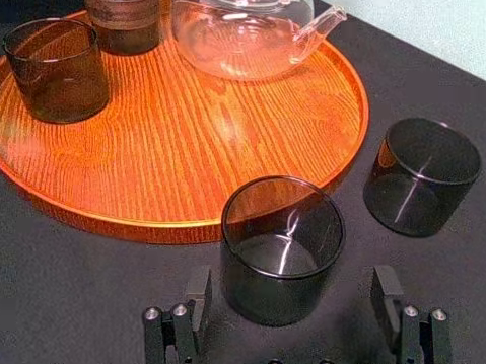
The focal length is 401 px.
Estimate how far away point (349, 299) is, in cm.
24.5
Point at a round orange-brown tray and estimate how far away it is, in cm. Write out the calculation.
Location: (185, 141)
Edges: (14, 183), (348, 61)
Span in the image = sqrt((348 - 14)^2 + (183 - 61)^2) = 356 px
Actual span: about 31.6 cm
Depth = focal length * actual span / span in the image = 401 * 31.6 / 356 = 35.6 cm
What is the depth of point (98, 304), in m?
0.224
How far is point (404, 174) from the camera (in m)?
0.257
